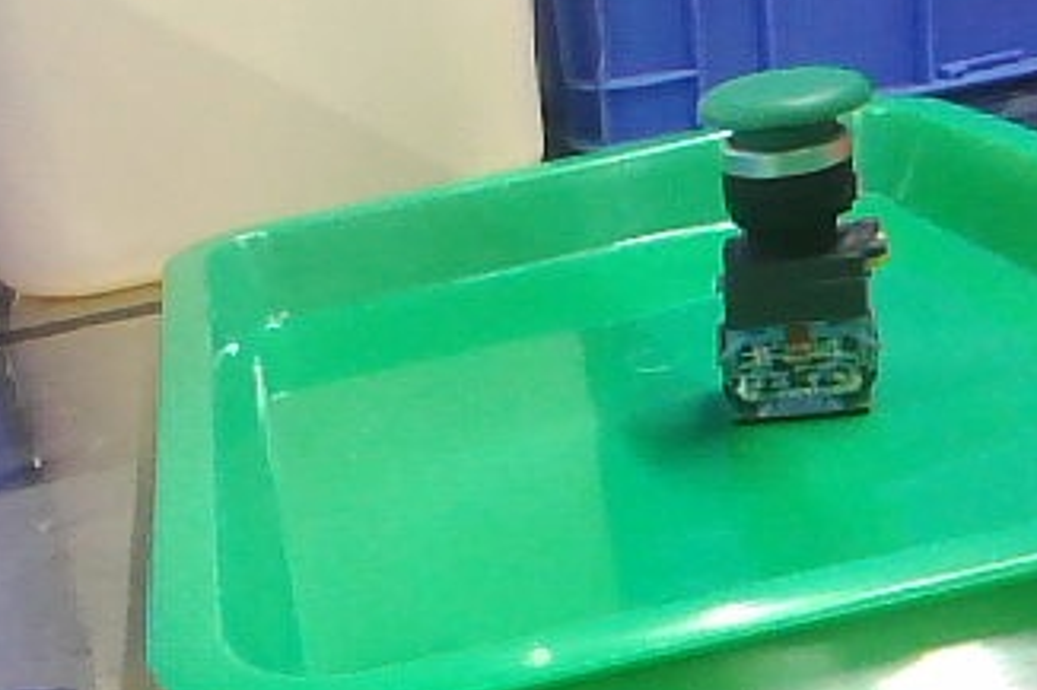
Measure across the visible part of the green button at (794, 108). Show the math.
Real span ≈ 3.3 cm
Edge pixels: (701, 108), (854, 108)
Apparent span = 854 - 701 = 153 px
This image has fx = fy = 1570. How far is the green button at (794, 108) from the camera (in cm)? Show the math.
Distance = focal length · real span / apparent span = 1570 · 3.3 / 153 = 33.9 cm
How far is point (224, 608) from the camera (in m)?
0.277
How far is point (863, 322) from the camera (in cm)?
36.4
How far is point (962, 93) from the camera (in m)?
0.639
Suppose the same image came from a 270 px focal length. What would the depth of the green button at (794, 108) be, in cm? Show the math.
Distance = focal length · real span / apparent span = 270 · 3.3 / 153 = 5.8 cm
